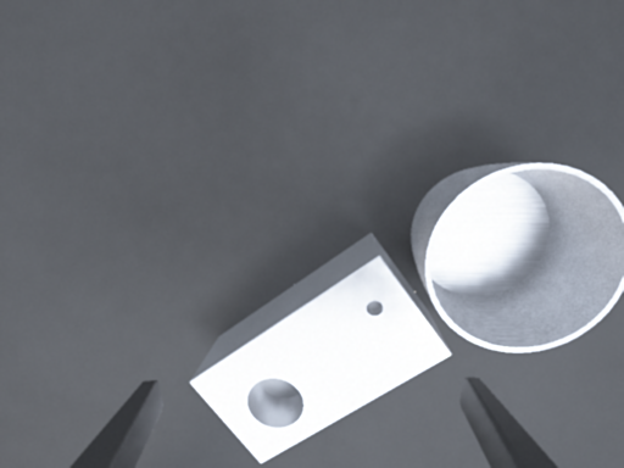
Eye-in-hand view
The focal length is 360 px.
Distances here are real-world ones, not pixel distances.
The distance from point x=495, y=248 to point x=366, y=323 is 8 cm.
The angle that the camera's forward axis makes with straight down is 14 degrees.
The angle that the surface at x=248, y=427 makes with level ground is 0 degrees.
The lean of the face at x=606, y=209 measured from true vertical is 1 degree.
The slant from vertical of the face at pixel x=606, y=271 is 1 degree.
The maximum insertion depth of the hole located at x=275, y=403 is 2 cm.
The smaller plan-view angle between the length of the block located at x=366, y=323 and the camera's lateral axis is 37 degrees.
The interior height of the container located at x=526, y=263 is 4 cm.
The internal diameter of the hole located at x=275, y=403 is 3 cm.
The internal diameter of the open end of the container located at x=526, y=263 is 7 cm.
